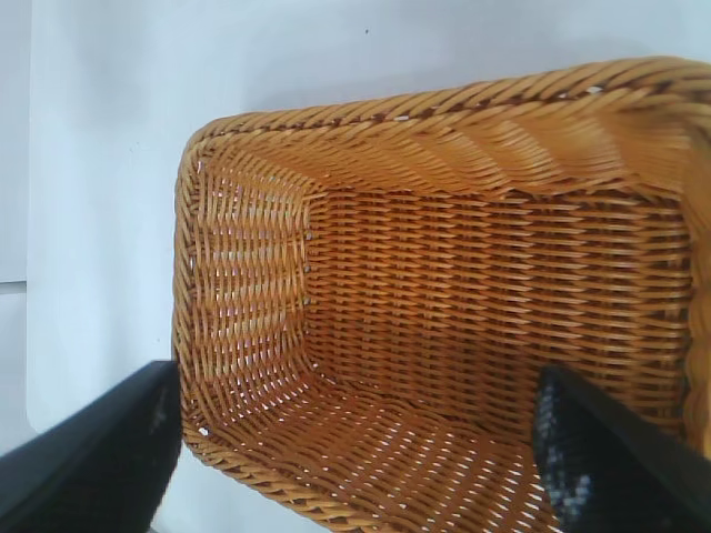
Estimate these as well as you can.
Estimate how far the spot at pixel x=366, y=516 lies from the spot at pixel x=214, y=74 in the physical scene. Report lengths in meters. 0.321 meters
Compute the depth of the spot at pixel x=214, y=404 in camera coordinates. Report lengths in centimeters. 33.4 centimeters
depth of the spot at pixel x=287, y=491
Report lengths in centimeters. 26.7 centimeters
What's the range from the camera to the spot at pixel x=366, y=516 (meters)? 0.238 meters
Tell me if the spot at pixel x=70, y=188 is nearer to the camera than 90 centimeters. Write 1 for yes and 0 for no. 1
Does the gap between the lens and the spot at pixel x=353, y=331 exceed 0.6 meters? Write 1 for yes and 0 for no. 0
